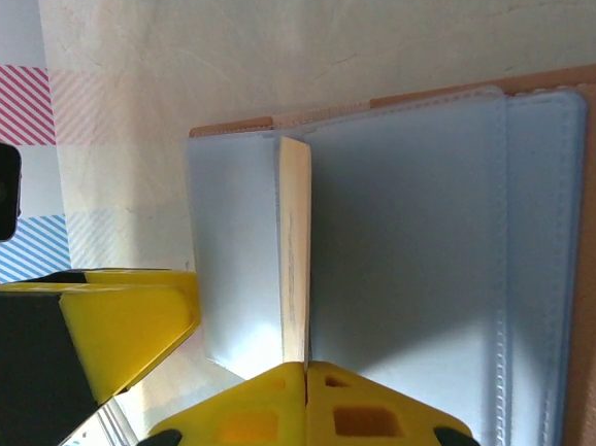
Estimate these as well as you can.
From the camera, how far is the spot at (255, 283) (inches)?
approx. 5.4 in
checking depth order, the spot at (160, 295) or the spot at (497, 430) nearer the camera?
the spot at (497, 430)
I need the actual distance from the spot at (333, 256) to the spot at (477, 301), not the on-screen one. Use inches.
approx. 1.6 in
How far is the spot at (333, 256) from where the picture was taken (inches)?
approx. 4.4 in
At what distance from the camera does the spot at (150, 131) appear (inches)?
approx. 8.8 in
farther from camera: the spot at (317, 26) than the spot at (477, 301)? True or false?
true
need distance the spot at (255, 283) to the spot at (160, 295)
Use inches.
approx. 1.3 in
